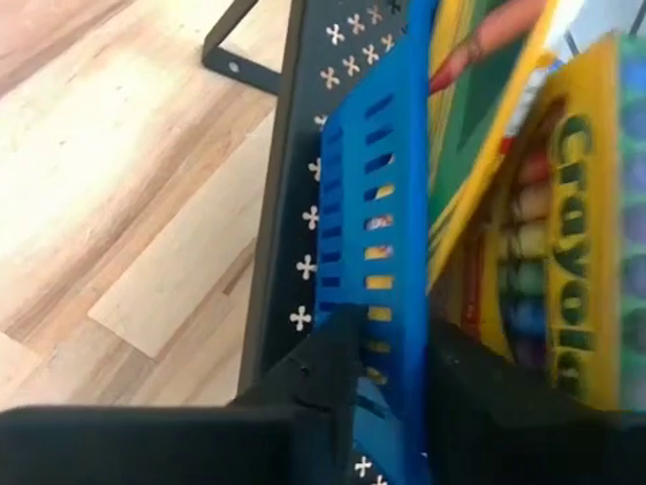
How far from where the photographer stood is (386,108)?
0.353 feet

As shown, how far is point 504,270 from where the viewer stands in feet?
0.292

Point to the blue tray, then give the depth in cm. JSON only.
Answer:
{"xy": [380, 231], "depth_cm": 10.4}

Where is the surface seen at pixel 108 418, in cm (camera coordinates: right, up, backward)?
(-1.7, -1.4, -3.5)

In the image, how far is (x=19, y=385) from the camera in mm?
211

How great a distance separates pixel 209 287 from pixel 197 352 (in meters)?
0.038

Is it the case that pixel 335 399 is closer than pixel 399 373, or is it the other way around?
pixel 335 399

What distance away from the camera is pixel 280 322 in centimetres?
13.3

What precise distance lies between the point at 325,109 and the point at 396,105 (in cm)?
4.6

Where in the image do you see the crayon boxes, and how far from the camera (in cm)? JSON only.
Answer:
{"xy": [583, 231], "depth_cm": 7.2}

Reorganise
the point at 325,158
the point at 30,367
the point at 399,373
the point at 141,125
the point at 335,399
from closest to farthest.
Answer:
the point at 335,399 < the point at 399,373 < the point at 325,158 < the point at 30,367 < the point at 141,125

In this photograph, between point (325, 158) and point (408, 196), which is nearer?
point (408, 196)

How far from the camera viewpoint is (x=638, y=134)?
2.69 inches

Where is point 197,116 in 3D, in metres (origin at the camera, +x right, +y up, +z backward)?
(-0.074, 0.075, -0.264)

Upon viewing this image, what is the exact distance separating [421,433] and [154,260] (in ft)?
0.650

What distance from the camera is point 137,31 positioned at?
248 mm

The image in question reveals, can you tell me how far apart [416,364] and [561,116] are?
5.6 centimetres

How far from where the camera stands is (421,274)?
91mm

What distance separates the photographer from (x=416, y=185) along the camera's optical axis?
0.094 metres
